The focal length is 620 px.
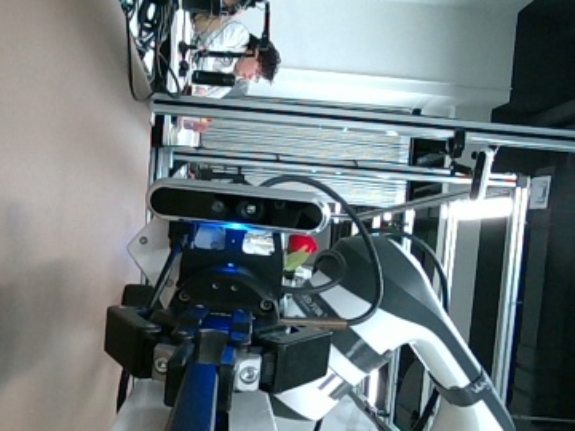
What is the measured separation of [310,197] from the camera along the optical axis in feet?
1.22

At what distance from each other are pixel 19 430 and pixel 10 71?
325 millimetres

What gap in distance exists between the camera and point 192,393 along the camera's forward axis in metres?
0.19

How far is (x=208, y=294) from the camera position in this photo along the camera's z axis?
347 millimetres

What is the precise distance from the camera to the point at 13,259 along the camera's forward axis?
49.9 centimetres

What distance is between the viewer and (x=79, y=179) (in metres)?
0.73

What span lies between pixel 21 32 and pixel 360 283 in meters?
0.37

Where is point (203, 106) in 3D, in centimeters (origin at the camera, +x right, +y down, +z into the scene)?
(-18.9, -24.1, 139.2)

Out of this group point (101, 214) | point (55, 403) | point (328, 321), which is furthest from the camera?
point (101, 214)

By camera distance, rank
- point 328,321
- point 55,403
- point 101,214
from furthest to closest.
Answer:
1. point 101,214
2. point 55,403
3. point 328,321

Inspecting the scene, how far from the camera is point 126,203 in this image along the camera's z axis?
115.4 cm

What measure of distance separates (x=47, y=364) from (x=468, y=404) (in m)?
0.45

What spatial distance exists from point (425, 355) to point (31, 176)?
1.425ft

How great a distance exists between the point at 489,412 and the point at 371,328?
0.18 metres

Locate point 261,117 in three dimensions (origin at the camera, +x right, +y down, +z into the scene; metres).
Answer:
(-0.063, -0.217, 1.418)

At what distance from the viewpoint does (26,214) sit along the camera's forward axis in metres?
0.53

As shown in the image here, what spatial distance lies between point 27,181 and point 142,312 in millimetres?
257

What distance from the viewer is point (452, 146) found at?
1.46m

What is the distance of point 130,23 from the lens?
1.02 meters

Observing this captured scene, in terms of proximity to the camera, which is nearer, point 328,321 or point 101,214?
point 328,321

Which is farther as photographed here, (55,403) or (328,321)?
(55,403)

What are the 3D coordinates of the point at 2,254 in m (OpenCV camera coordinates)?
(-0.228, 0.031, 0.471)
